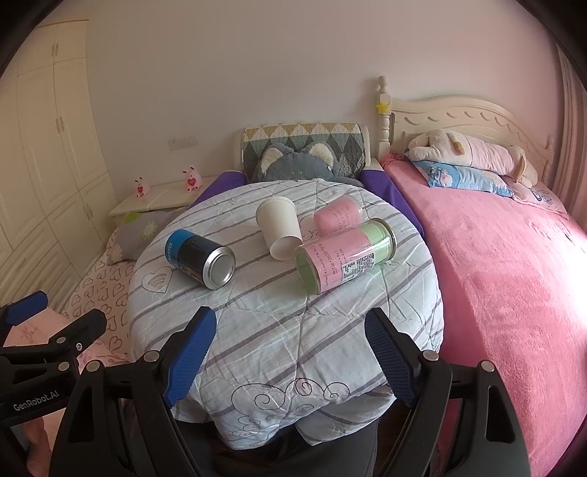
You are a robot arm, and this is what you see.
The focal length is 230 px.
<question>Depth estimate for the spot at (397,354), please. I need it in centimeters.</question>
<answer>7.5 centimeters</answer>
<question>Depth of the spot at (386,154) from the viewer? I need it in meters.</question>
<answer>1.186 meters</answer>
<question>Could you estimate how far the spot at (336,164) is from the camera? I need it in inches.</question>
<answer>41.5 inches</answer>
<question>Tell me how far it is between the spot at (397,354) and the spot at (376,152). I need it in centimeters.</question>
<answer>139.0 centimeters</answer>
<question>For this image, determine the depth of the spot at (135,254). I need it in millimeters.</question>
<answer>1081 millimeters</answer>
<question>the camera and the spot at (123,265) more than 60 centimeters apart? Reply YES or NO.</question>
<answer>YES</answer>
